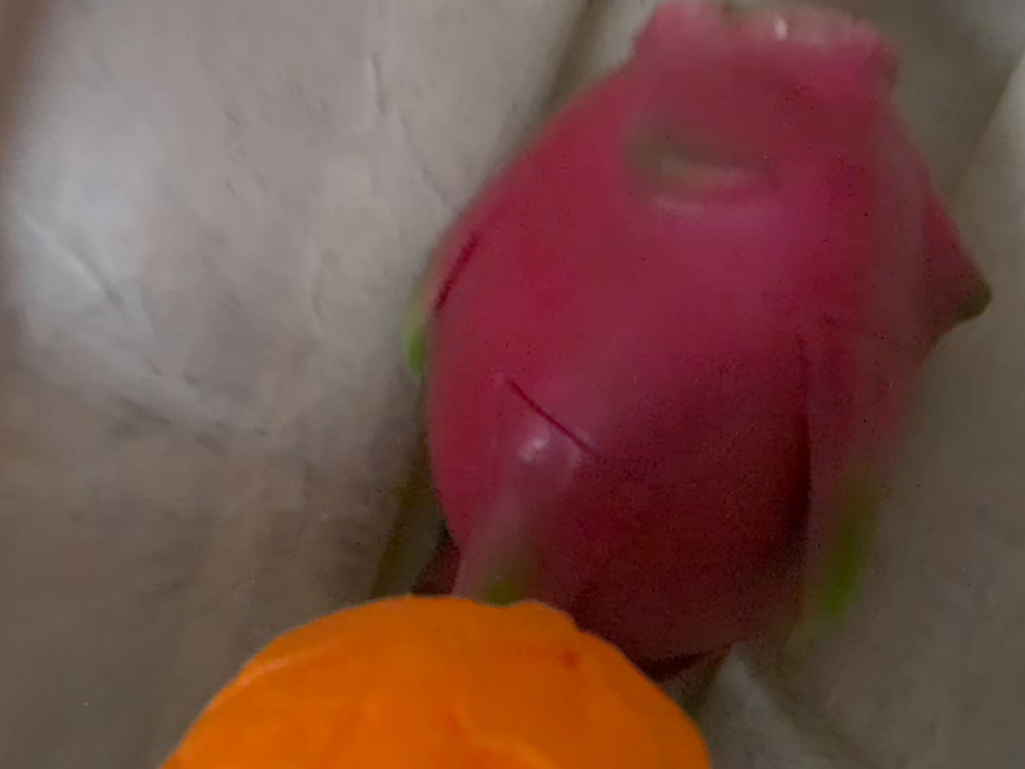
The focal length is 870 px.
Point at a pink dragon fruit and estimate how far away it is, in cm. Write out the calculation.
Position in the image: (696, 289)
Endpoints: (463, 214), (903, 421)
Span in the image = √((903 - 463)² + (421 - 214)²) = 486 px
True span ≈ 7.6 cm
Depth = focal length · true span / span in the image = 870 · 7.6 / 486 = 13.6 cm
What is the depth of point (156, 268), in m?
0.15
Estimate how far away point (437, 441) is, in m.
0.15
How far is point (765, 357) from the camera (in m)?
0.12
